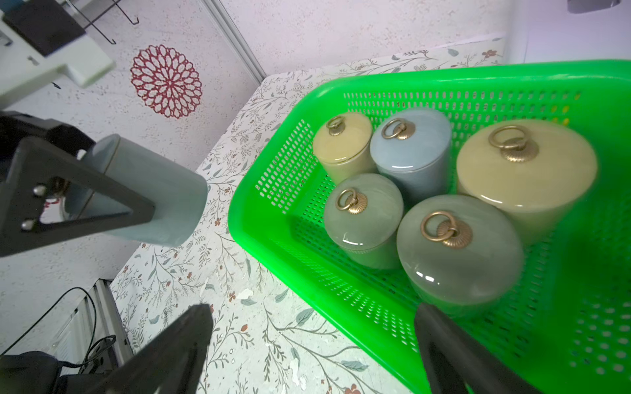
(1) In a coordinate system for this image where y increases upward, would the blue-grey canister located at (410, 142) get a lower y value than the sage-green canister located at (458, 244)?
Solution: no
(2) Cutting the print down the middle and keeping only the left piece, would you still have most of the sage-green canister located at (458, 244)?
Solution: no
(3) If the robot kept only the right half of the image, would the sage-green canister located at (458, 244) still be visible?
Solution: yes
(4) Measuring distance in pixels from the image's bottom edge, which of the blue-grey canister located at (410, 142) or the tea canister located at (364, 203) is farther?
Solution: the blue-grey canister
